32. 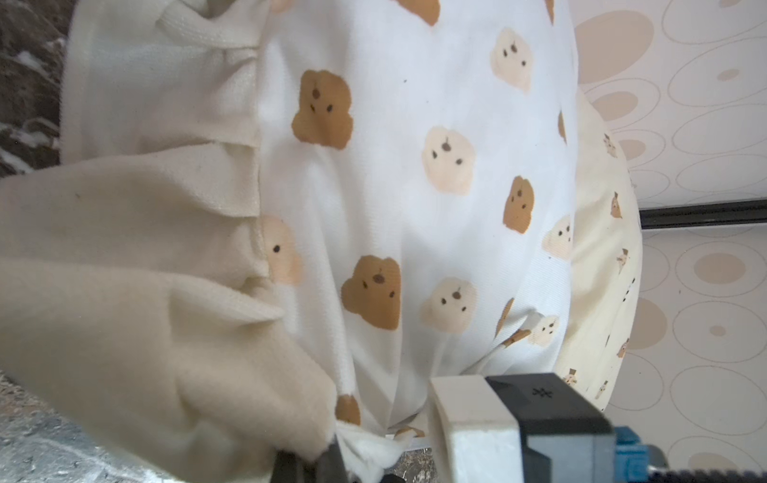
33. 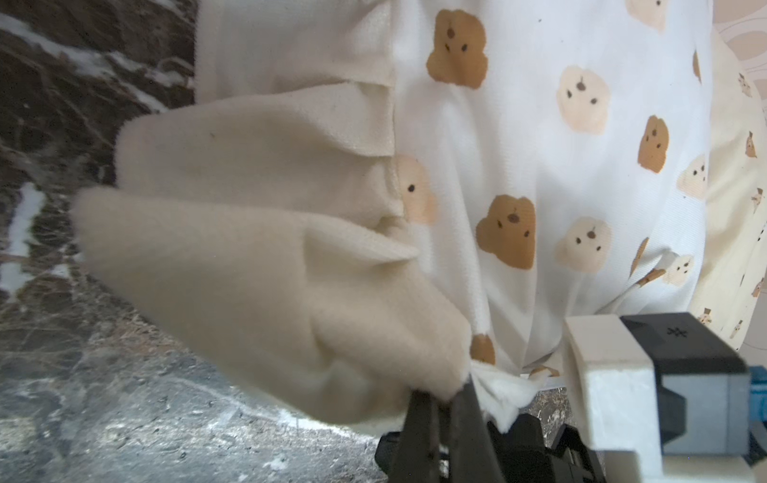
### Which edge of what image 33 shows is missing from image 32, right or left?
left

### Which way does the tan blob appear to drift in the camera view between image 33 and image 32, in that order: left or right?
left

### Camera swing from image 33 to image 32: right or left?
right

